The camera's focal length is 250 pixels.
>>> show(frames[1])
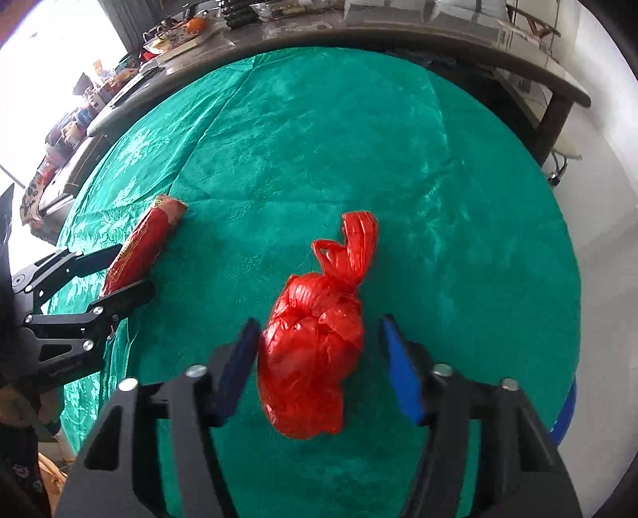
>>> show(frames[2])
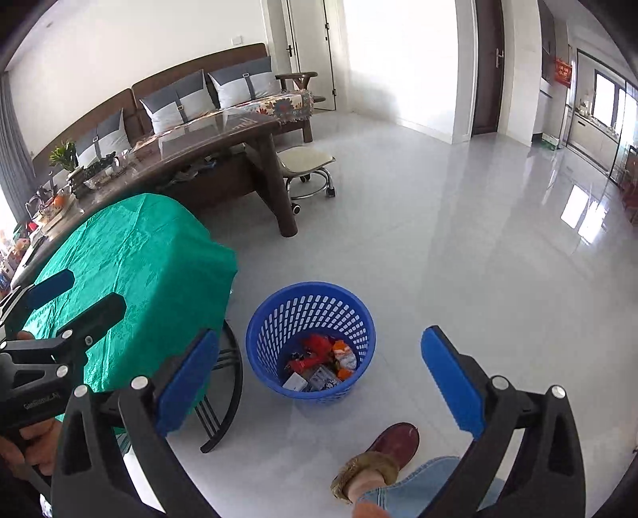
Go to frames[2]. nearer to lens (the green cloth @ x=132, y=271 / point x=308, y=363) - the green cloth @ x=132, y=271
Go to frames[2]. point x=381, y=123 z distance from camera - 2161 millimeters
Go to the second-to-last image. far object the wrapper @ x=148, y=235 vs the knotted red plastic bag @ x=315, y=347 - the wrapper
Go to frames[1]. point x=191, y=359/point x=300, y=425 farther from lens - point x=191, y=359
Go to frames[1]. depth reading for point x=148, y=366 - 138 millimeters
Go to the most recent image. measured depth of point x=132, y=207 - 497 millimeters
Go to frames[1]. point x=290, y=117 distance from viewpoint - 210 millimeters
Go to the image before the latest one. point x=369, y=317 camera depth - 131 millimeters
